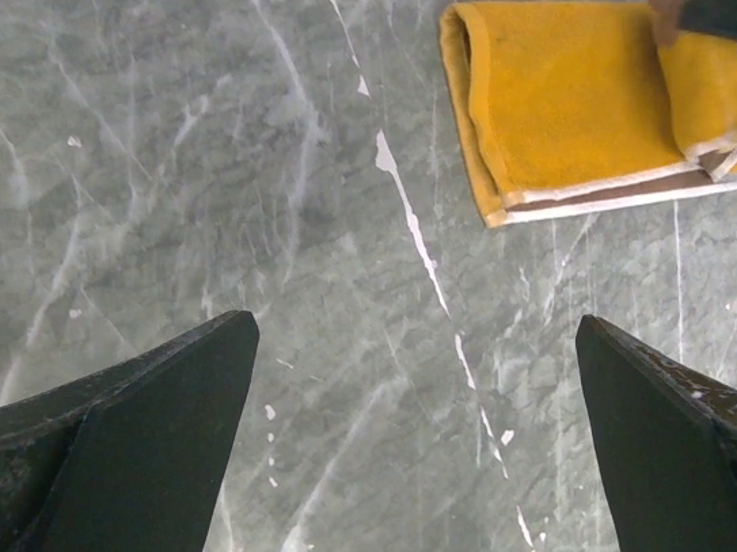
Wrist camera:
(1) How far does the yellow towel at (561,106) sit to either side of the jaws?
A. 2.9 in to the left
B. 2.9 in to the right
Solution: B
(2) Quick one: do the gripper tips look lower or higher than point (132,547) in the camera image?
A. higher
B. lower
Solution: A
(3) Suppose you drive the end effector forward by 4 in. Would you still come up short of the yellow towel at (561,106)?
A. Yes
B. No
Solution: A
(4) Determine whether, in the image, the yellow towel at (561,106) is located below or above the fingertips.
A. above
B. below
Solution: A
